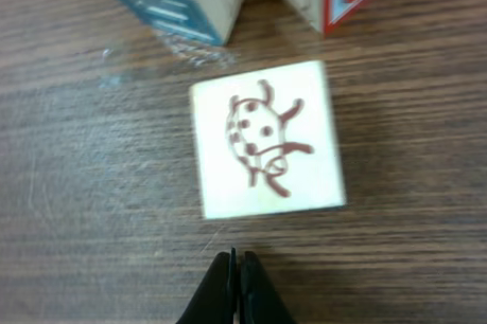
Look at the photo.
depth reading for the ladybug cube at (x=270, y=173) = 70 mm.
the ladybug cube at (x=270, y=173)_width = 29 mm.
